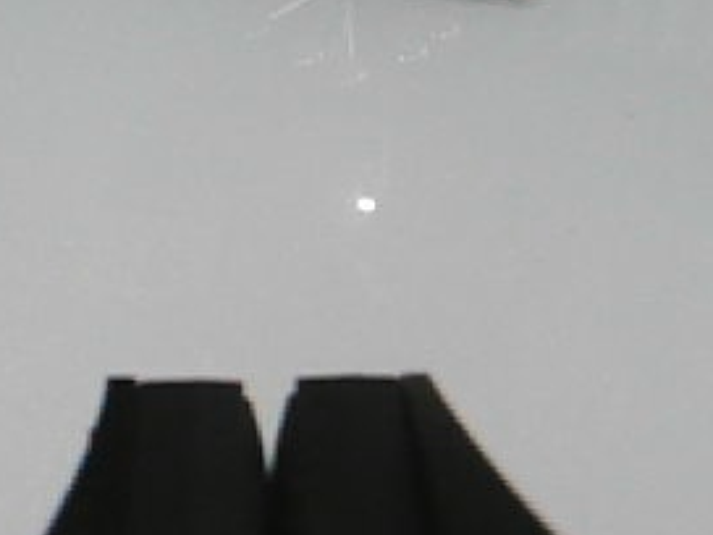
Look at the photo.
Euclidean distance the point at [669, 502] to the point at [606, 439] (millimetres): 23
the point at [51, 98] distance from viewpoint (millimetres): 446
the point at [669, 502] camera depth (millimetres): 339
